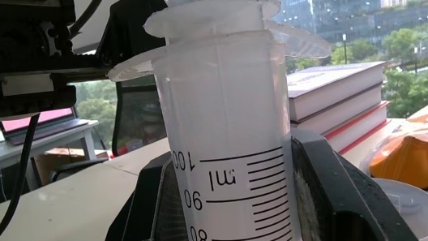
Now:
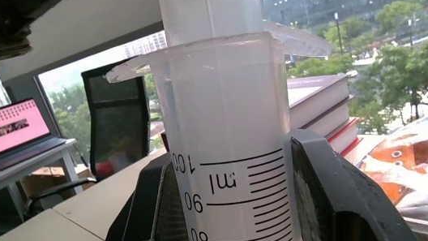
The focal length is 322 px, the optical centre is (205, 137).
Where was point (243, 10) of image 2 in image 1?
moved
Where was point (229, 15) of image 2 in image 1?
moved
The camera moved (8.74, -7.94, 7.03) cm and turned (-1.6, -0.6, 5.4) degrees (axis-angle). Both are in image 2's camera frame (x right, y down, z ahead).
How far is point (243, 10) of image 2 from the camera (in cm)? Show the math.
Same point in image 1: it moved, so can't triangulate
Estimated depth ≈ 7.8 cm
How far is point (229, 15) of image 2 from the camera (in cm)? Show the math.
Same point in image 1: it moved, so can't triangulate
Estimated depth ≈ 7.8 cm
